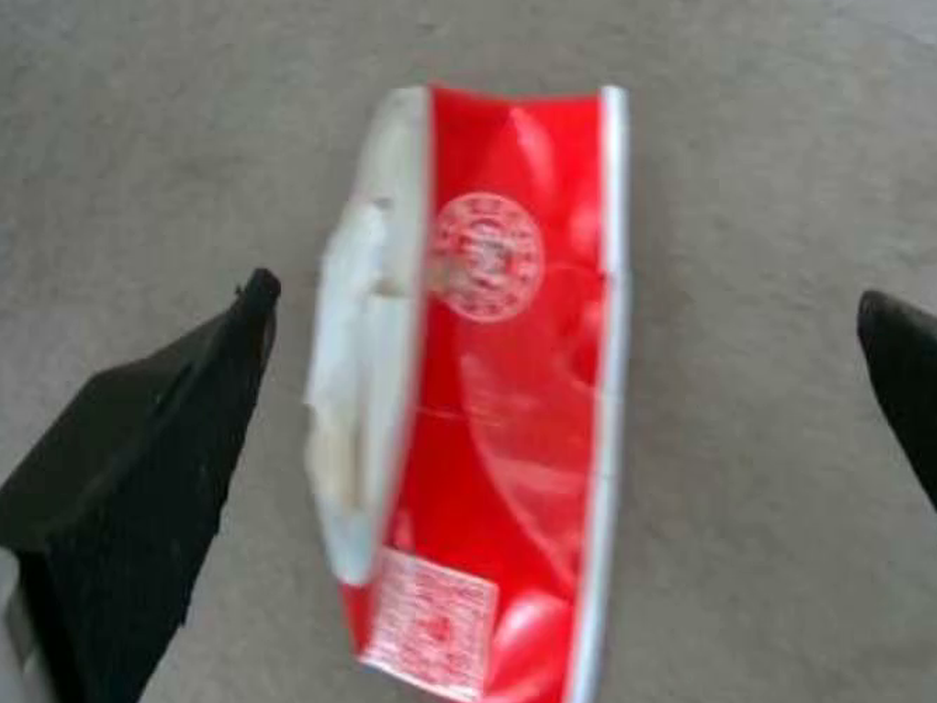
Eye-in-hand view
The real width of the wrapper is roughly 9.8cm.
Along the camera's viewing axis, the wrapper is 21.5cm out.
